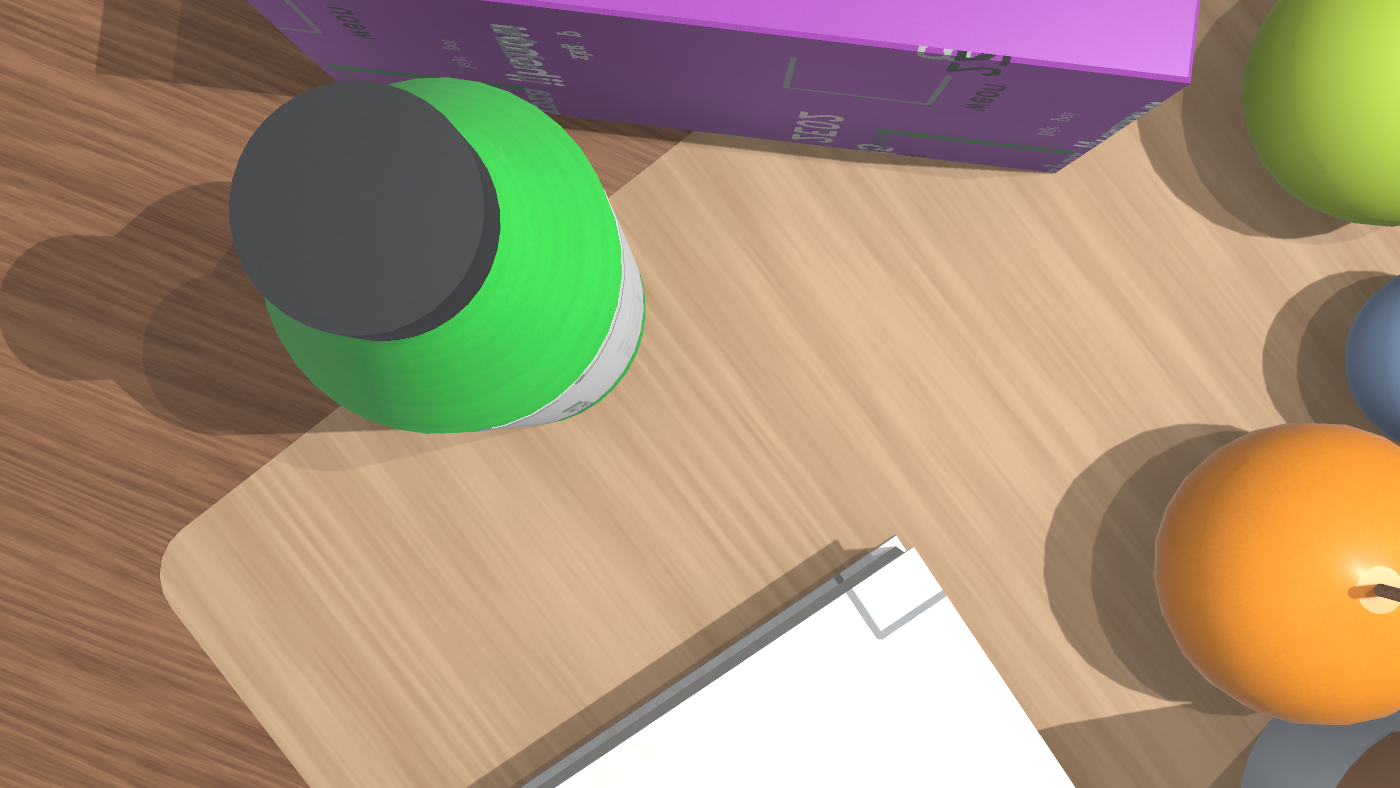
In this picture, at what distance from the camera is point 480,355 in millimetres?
190

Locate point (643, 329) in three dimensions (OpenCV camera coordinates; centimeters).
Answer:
(-1.3, -1.5, 32.0)

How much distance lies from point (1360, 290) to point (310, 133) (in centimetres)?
25.8

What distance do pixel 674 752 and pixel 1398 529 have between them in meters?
0.152

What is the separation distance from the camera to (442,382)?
0.632ft

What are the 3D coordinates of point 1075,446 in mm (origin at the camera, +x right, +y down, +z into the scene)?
(89, 12, 321)

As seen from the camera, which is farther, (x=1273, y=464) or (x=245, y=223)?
(x=1273, y=464)

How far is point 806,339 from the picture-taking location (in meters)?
0.321

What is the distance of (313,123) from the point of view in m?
0.160

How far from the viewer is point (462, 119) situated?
18.8cm

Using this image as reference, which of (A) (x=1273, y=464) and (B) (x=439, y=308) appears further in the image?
(A) (x=1273, y=464)

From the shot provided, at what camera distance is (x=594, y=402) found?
31.0cm

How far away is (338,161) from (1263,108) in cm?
21.1

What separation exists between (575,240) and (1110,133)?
0.429ft

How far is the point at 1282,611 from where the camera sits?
0.871 ft

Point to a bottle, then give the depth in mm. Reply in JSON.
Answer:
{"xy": [437, 251], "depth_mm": 160}

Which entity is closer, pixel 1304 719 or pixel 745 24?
pixel 745 24

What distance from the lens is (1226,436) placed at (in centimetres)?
32.1
